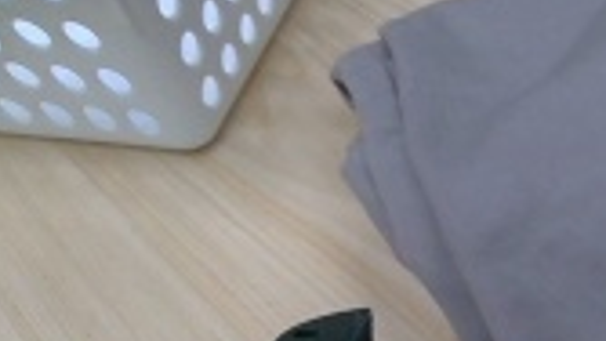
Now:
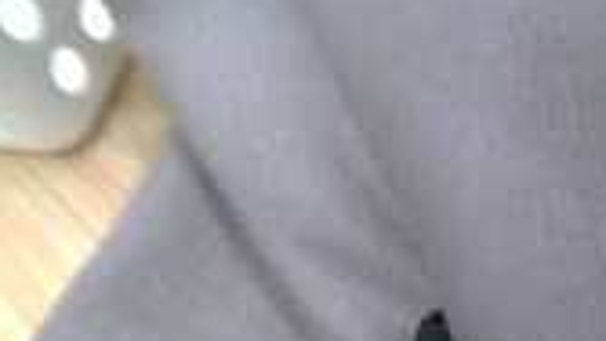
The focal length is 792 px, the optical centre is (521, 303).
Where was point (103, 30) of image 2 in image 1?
[232, 66]
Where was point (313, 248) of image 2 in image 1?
[390, 205]
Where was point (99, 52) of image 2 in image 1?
[228, 81]
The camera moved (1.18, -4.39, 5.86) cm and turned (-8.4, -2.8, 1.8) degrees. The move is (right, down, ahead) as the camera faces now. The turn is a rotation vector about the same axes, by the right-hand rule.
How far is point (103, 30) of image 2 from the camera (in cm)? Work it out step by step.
Match in image 1: (232, 66)
Lens distortion: small
Corrected for the turn = (232, 66) rotated by (8.4, 2.8, -1.8) degrees = (251, -53)
Shift in x = 251 - 103 = 148 px
Pixels from centre = 251 - 521 = -270 px
Depth = (focal length * move right - pixels from centre * move ahead) / shift = (792 * 1.18 - (-270) * 5.86) / 148 = (934.56 - (-1582.2)) / 148 = 2516.76 / 148 = 17.0 cm
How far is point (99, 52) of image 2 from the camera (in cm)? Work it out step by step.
Match in image 1: (228, 81)
Lens distortion: small
Corrected for the turn = (228, 81) rotated by (8.4, 2.8, -1.8) degrees = (248, -36)
Shift in x = 248 - 99 = 149 px
Pixels from centre = 248 - 521 = -273 px
Depth = (focal length * move right - pixels from centre * move ahead) / shift = (792 * 1.18 - (-273) * 5.86) / 149 = (934.56 - (-1599.78)) / 149 = 2534.34 / 149 = 17.0 cm
